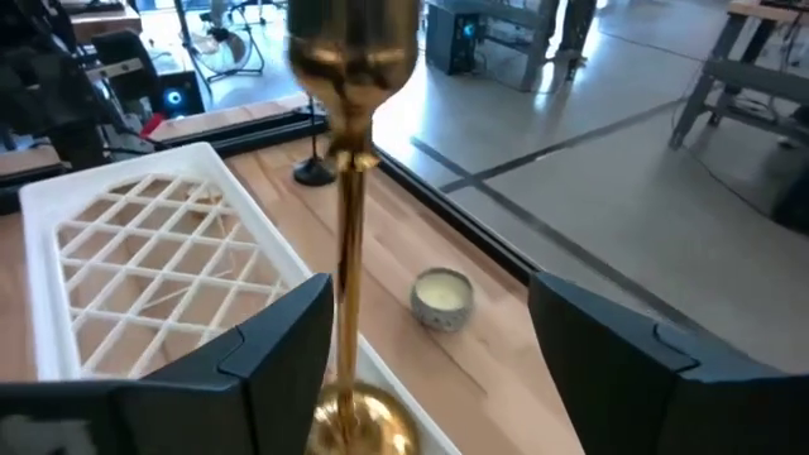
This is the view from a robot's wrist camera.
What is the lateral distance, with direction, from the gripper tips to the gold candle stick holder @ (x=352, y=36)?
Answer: left 20 millimeters
